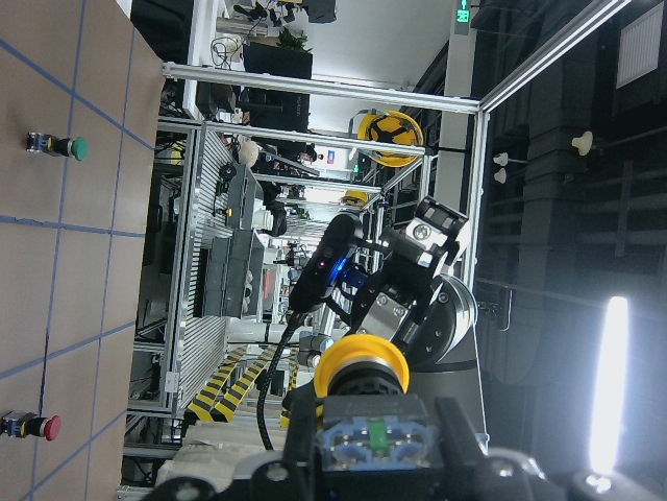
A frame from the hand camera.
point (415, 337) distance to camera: 32 cm
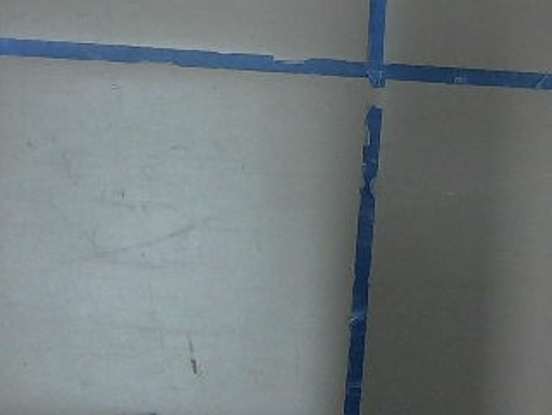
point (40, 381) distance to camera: 53 cm
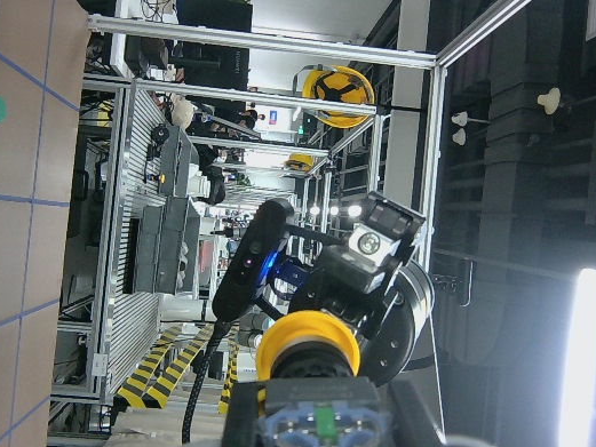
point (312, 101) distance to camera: 207 cm
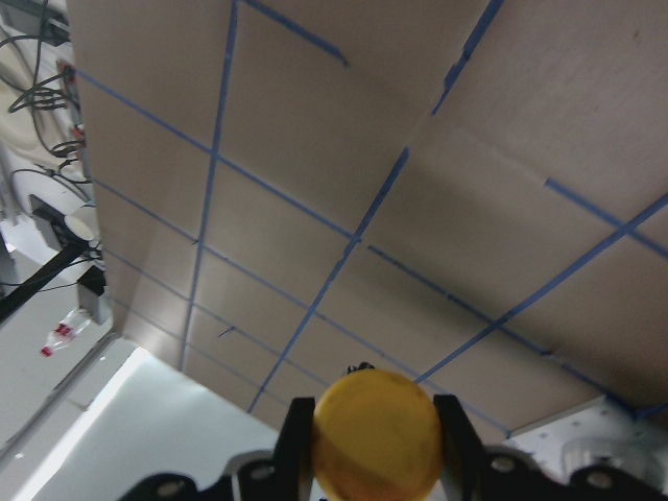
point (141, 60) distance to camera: 64 cm
